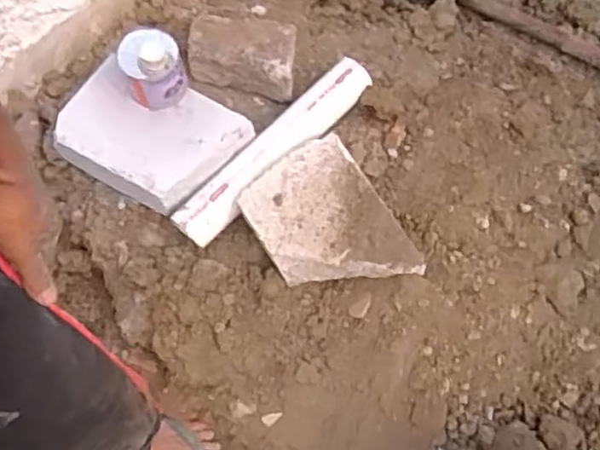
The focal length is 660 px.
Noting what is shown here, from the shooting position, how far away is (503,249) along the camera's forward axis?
108.6 cm

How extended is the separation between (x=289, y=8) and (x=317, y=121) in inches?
15.21

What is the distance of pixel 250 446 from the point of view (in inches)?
45.07

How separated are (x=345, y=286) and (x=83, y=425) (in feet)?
1.771

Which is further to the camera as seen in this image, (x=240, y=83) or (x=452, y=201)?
(x=240, y=83)

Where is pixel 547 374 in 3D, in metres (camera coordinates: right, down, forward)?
(0.398, 0.240, 1.048)

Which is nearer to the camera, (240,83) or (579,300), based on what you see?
(579,300)

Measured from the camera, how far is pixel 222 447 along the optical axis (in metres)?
1.155

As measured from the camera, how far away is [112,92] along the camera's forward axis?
3.594 ft

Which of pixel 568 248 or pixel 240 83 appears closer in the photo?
pixel 568 248

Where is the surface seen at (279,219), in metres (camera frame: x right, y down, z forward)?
(-0.031, -0.009, 1.034)

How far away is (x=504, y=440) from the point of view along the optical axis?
101.8 cm

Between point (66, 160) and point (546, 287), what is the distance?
83.7 centimetres

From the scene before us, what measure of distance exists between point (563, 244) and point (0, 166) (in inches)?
35.28

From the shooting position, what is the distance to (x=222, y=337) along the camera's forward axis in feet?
3.591

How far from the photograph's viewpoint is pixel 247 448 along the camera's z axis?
1.148 metres

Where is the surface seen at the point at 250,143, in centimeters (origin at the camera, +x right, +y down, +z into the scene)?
(-8.3, -13.6, 111.1)

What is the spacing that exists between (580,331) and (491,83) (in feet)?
1.556

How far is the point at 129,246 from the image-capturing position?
3.749 feet

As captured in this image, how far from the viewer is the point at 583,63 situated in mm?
1215

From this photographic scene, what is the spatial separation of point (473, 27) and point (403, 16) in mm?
140
